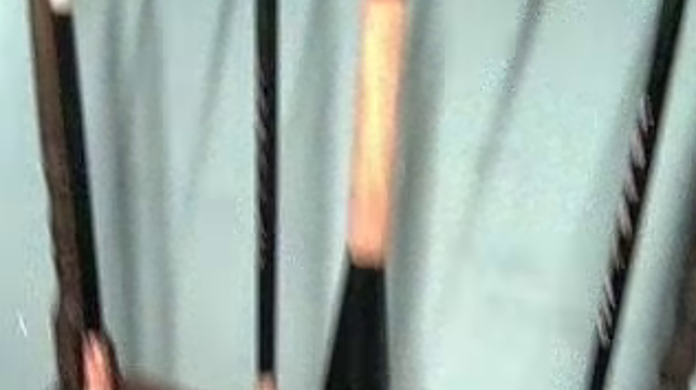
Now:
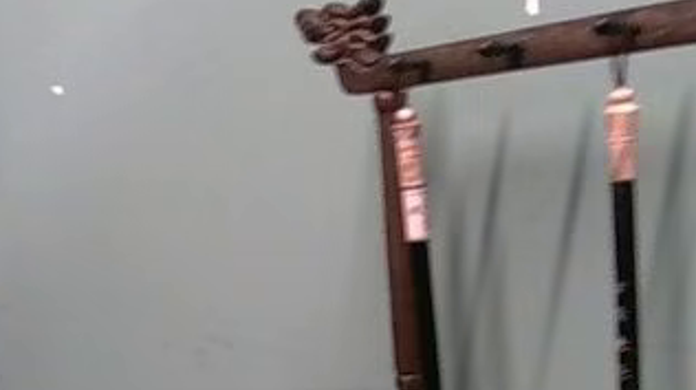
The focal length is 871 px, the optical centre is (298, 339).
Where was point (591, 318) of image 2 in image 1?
[236, 108]
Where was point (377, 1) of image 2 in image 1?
out of view
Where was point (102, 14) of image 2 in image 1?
out of view
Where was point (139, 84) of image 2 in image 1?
out of view
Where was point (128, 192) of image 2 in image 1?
out of view
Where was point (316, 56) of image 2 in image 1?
out of view
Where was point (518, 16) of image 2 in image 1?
out of view
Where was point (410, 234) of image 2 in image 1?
out of view
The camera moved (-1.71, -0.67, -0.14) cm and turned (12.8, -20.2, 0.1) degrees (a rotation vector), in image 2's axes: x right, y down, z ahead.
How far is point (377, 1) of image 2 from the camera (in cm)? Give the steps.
Match in image 1: out of view, so can't triangulate
Depth ~ 35.1 cm
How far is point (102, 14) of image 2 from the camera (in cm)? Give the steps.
Match in image 1: out of view, so can't triangulate
Depth ~ 61.2 cm
